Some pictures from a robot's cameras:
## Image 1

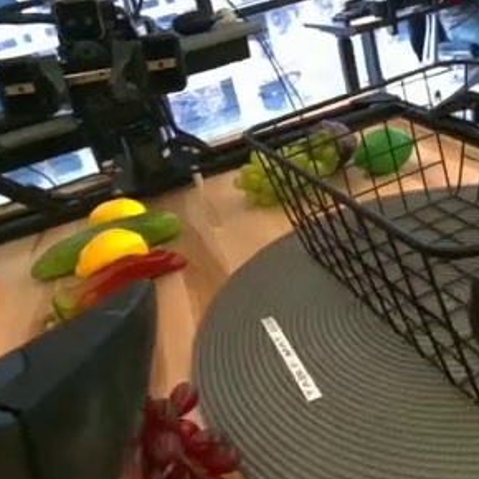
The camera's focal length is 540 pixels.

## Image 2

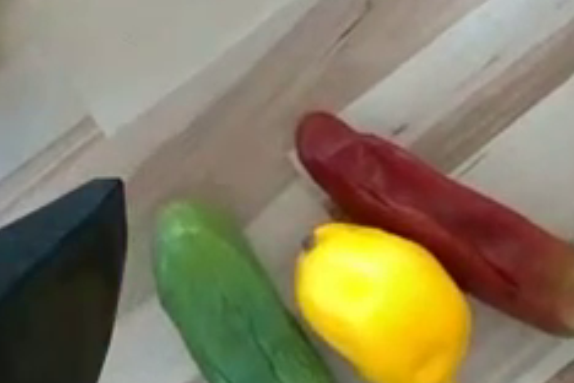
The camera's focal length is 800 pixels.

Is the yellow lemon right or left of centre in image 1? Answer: left
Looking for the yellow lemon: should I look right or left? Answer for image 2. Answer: right
